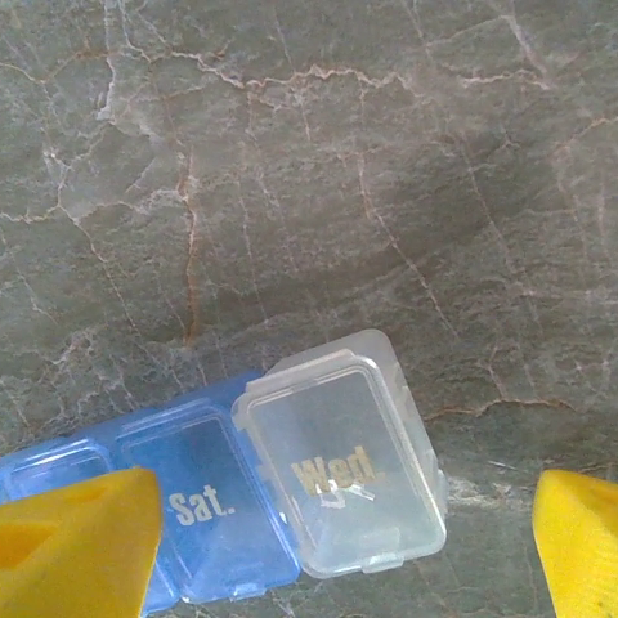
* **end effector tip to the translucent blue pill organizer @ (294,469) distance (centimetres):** 1
